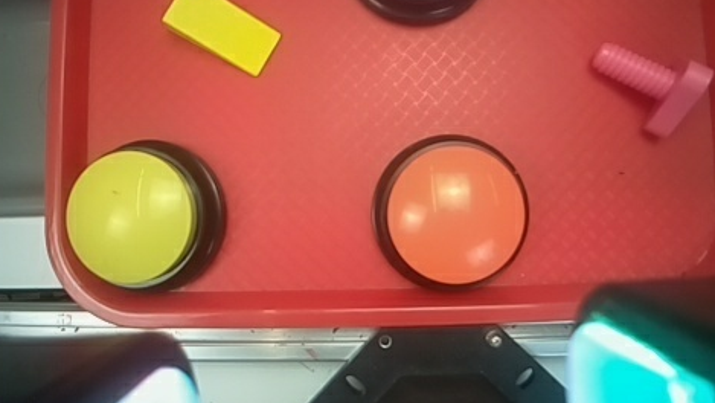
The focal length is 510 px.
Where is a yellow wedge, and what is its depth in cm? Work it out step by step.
Pixel: (218, 25)
Edges: (208, 50), (235, 5)
Size in the image = sqrt((235 - 208)^2 + (50 - 5)^2) = 52 px
Actual size ≈ 3.2 cm
Depth = focal length * actual size / size in the image = 510 * 3.2 / 52 = 31.4 cm
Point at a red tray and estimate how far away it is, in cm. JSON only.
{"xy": [389, 293], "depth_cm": 29.1}
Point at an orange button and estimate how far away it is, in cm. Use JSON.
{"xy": [456, 214], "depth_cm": 26.2}
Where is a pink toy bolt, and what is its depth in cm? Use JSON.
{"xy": [657, 83], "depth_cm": 28.8}
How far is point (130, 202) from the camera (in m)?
0.257
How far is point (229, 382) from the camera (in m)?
0.301
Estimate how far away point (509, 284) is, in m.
0.296
